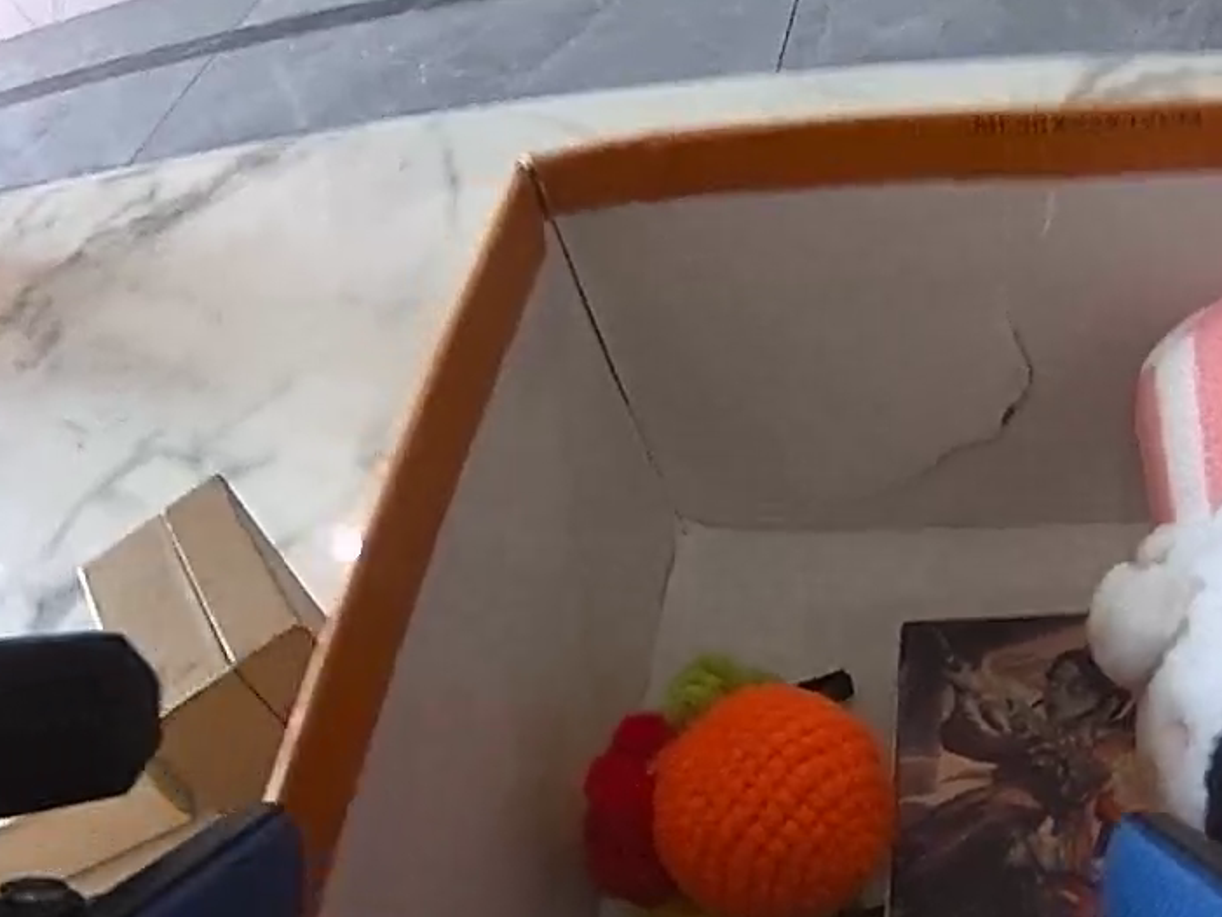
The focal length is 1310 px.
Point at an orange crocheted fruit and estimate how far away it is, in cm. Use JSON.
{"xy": [774, 801], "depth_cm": 20.5}
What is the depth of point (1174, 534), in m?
0.198
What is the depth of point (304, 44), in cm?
150.4
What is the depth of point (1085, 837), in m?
0.218
